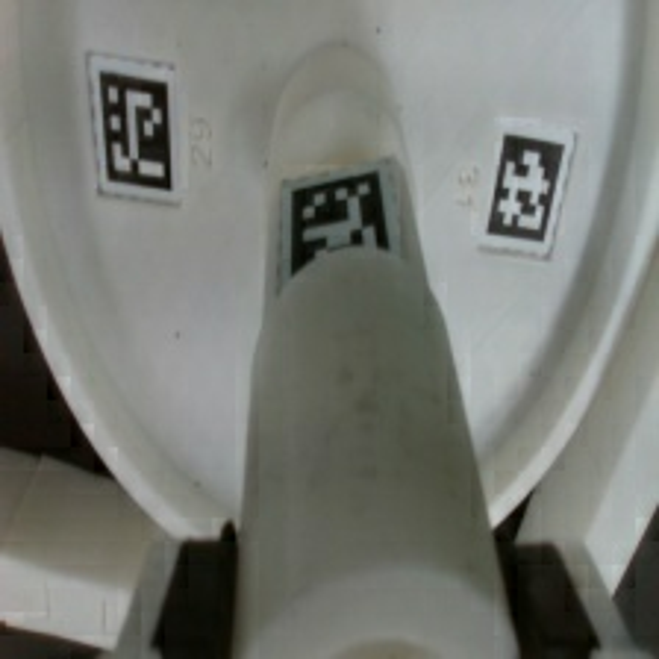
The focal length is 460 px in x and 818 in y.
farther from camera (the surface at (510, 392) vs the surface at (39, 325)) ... the surface at (510, 392)
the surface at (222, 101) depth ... 14.1 cm
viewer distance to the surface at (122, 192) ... 14.8 cm
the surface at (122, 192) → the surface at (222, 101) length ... 3.7 cm
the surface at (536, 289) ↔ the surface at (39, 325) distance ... 16.4 cm
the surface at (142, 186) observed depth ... 14.8 cm
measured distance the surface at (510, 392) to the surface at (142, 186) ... 13.6 cm
